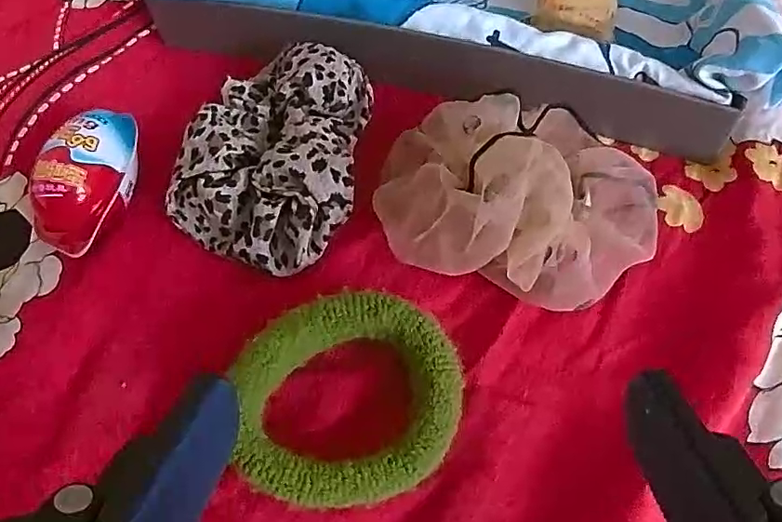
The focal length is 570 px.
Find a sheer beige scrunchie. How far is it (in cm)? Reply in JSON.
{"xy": [516, 207], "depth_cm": 17.1}
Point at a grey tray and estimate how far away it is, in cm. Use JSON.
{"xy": [442, 58], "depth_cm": 24.1}
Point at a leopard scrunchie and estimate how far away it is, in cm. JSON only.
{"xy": [274, 169], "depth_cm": 20.9}
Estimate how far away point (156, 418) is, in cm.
18.1
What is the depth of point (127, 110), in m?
0.258
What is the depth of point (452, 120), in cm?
20.8
